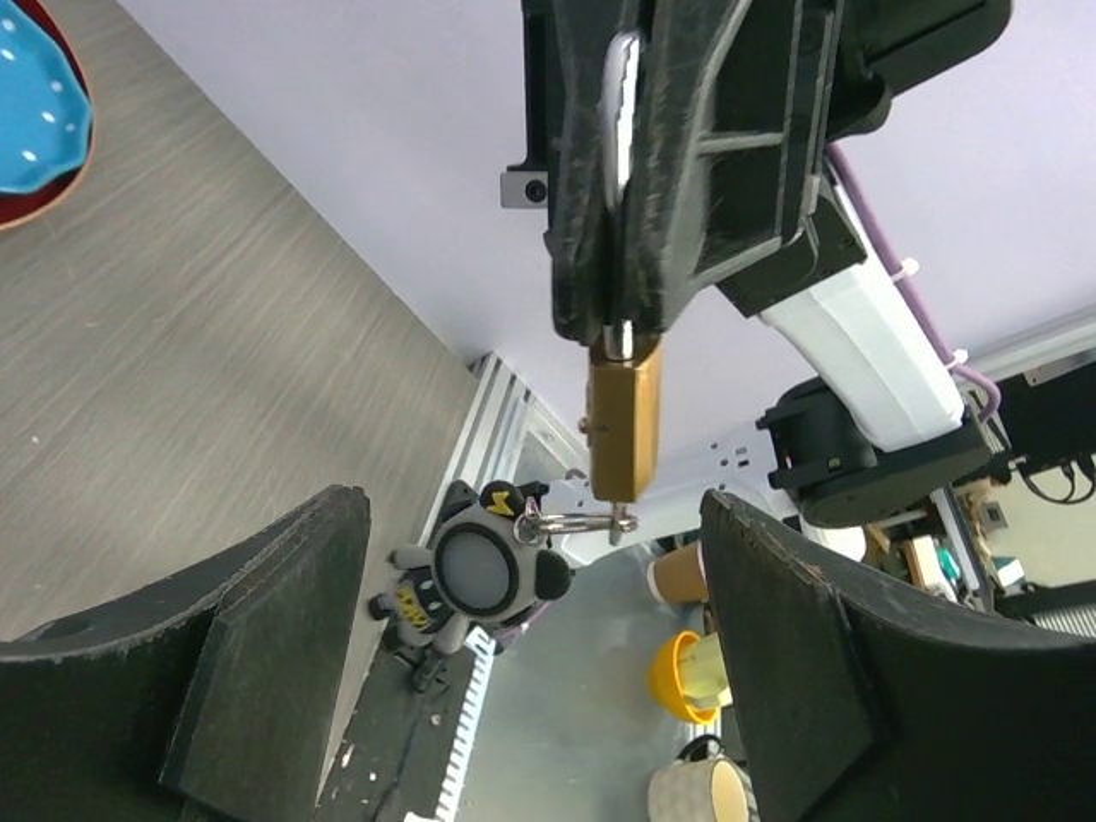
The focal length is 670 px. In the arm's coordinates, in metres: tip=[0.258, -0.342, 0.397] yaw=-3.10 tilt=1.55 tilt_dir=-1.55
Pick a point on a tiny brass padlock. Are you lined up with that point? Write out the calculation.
Tiny brass padlock: pixel (622, 428)
Where the gripper would land if lowered straight down: left of the picture
Offset right in the picture: about -0.018 m, after correcting for the viewing angle (in raw pixels, the point is right of the landing spot)
Offset up in the picture: about -0.008 m
Picture right, in the arm's axes = (cos(yaw), sin(yaw)) = (cos(-3.10), sin(-3.10)) = (-0.999, -0.042)
Picture up, in the arm's axes = (-sin(yaw), cos(yaw)) = (0.042, -0.999)
Move = offset right * picture right + offset up * picture up = -0.018 * (-0.999, -0.042) + (-0.008) * (0.042, -0.999) = (0.018, 0.009) m
Target = tip + move = (0.258, -0.342) + (0.018, 0.009) = (0.276, -0.333) m
Length of the move = sqrt(0.018^2 + 0.009^2) = 0.02012 m
Lined up (within 0.02 m)? 0.02012 >= 0.02, so no
